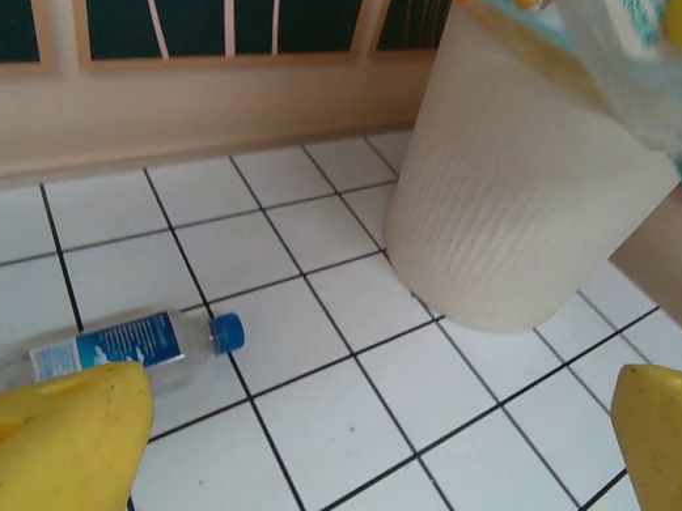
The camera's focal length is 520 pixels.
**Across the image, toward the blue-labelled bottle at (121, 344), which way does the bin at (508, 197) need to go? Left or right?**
left

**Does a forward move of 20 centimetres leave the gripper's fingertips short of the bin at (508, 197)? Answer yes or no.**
Yes

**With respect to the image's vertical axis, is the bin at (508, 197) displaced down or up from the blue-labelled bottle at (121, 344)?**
up

